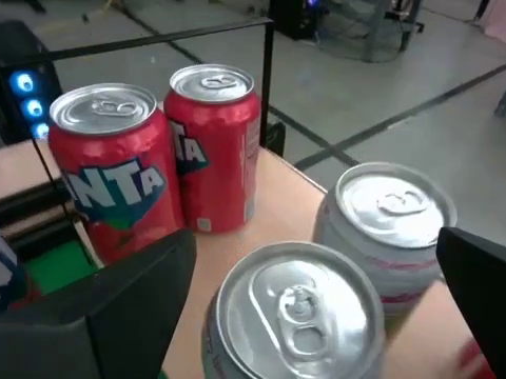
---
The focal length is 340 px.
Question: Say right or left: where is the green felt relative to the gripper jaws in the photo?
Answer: left

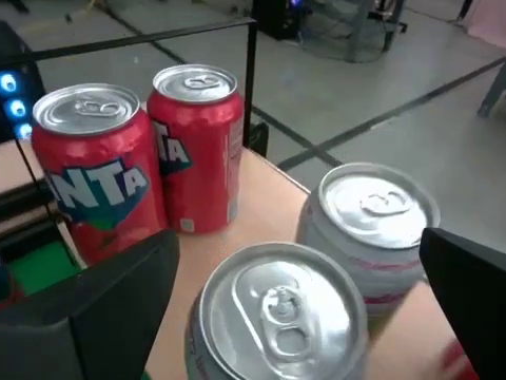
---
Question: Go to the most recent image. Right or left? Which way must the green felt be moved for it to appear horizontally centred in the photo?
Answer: right

